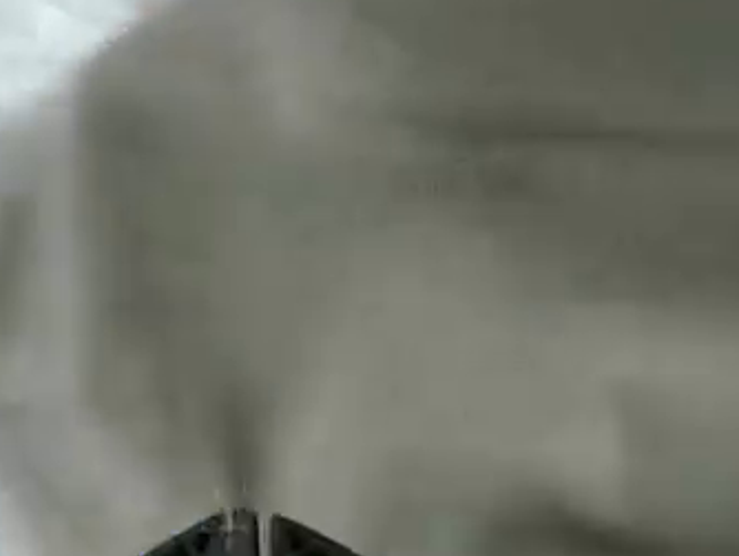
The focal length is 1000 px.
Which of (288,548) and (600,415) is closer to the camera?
(288,548)

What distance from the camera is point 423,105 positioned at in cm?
18.4

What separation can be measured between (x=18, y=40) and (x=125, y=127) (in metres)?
0.025

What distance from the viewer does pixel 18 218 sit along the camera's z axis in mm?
188

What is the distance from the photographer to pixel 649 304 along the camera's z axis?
177 mm

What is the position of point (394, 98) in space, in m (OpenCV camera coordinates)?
(0.004, -0.032, 0.184)

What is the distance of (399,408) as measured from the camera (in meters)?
0.178

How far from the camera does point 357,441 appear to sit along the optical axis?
0.178 meters

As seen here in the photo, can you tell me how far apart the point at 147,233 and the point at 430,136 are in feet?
0.181

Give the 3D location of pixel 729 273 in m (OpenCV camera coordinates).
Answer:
(0.062, 0.000, 0.181)

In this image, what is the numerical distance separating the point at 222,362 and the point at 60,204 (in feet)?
0.139

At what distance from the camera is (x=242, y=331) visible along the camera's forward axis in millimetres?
187

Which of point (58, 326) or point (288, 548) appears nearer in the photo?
point (288, 548)

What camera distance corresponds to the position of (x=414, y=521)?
178 mm

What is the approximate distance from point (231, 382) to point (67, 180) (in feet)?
0.160

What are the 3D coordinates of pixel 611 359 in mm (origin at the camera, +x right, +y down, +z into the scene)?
(42, 14, 177)

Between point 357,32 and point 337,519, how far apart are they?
0.285ft

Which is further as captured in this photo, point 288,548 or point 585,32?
point 585,32

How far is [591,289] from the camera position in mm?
177

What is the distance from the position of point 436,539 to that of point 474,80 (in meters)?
0.082

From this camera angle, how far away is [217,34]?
7.24 inches
